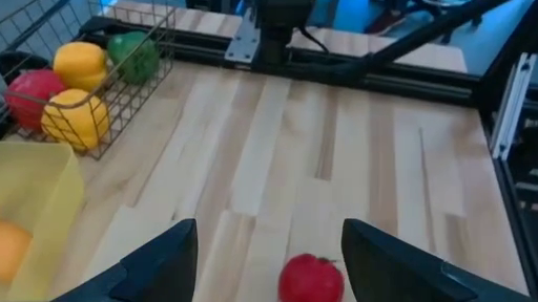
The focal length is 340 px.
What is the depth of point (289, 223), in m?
0.430
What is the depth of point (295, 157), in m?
0.498
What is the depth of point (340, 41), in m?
0.688
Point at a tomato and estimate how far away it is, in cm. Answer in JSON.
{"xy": [311, 285], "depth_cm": 31.8}
